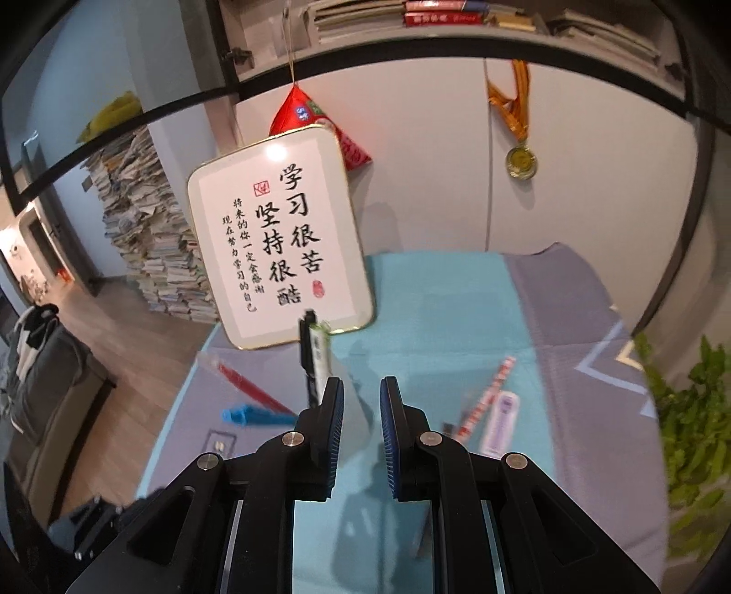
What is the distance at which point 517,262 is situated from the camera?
0.371m

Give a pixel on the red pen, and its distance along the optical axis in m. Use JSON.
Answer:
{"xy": [249, 388], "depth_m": 0.177}

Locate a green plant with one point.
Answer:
[690, 411]

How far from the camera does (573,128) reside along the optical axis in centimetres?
31.8

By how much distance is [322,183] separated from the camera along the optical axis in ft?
0.912

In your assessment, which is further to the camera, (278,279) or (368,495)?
(278,279)

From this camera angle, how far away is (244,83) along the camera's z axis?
42.8cm

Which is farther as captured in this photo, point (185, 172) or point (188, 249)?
point (188, 249)

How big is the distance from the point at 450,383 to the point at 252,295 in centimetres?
24.2

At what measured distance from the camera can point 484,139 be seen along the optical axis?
404mm

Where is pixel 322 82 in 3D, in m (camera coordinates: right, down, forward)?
(-0.075, -0.425, 0.391)

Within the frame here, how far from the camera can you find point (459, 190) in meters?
0.493

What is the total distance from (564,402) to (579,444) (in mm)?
47

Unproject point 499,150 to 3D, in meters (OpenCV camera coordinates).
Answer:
(0.248, -0.296, 0.409)

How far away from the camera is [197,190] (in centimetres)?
27.3

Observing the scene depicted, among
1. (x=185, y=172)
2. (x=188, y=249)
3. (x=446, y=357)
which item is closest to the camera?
(x=446, y=357)

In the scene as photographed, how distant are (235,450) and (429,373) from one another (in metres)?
0.218

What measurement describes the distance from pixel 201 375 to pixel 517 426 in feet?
1.228

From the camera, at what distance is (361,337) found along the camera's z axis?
327 millimetres
